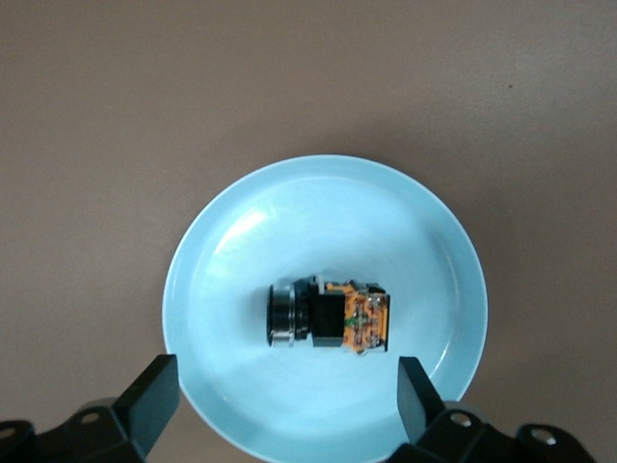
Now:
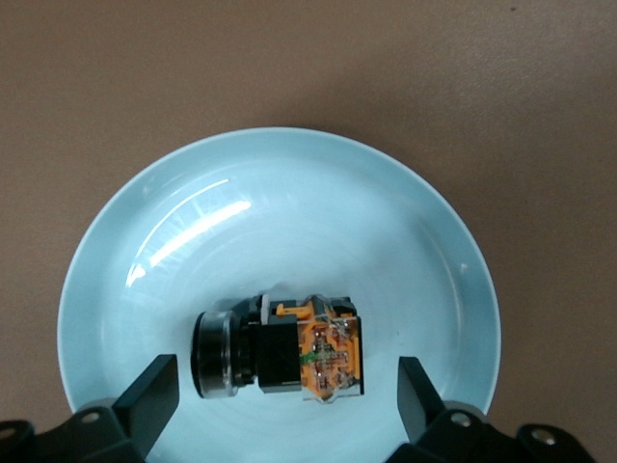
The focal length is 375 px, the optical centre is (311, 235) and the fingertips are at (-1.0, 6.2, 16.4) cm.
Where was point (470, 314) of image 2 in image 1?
[466, 304]
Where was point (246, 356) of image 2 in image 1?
[306, 316]
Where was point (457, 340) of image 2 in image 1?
[454, 322]
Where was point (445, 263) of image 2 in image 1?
[451, 264]
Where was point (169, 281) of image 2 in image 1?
[243, 260]
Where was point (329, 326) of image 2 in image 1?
[367, 299]
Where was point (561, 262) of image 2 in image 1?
[535, 271]
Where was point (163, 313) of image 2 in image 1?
[237, 283]
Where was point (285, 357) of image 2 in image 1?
[334, 319]
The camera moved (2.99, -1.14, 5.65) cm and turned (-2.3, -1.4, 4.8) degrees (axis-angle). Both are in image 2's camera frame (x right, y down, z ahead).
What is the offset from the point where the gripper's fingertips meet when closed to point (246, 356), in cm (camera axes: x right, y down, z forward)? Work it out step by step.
Same point in image 1: (306, 316)
Lens distortion: small
Corrected for the turn = (306, 316) rotated by (2.3, 1.4, -4.8) degrees = (321, 300)
Parallax in x = 321 - 246 = 75 px
Pixels from centre = 321 - 311 = 10 px
Depth = (focal length * move right - pixels from centre * move ahead) / parallax = (375 * 2.99 - 10 * 5.65) / 75 = (1121.25 - 56.5) / 75 = 1064.75 / 75 = 14.2 cm
Right of the camera = (x - centre x) * depth / focal length = (246 - 311) * 14.2 / 375 = -2.5 cm
Down from the camera = (y - centre y) * depth / focal length = (356 - 235) * 14.2 / 375 = 4.6 cm
Offset = (right, down, depth) - fingertips = (-2.5, 4.6, 14.2) - (-1.0, 6.2, 16.4) = (-1.5, -1.6, -2.2) cm
Between the fingers? no
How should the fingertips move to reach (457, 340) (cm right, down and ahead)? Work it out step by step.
Same point in image 1: (454, 322)
Lens distortion: small
Corrected for the turn = (454, 322) rotated by (2.3, 1.4, -4.8) degrees = (470, 294)
Parallax in y = 294 - 340 = -46 px
Pixels from centre = 294 - 235 = 59 px
Depth = (focal length * move down - pixels from centre * move ahead) / parallax = (375 * (-1.14) - 59 * 5.65) / (-46) = (-427.5 - 333.35) / (-46) = -760.85 / (-46) = 16.5 cm
Right of the camera = (x - centre x) * depth / focal length = (457 - 311) * 16.5 / 375 = 6.4 cm
Down from the camera = (y - centre y) * depth / focal length = (340 - 235) * 16.5 / 375 = 4.6 cm
Offset = (right, down, depth) - fingertips = (6.4, 4.6, 16.5) - (-1.0, 6.2, 16.4) = (7.4, -1.6, 0.1) cm
Between the fingers? no
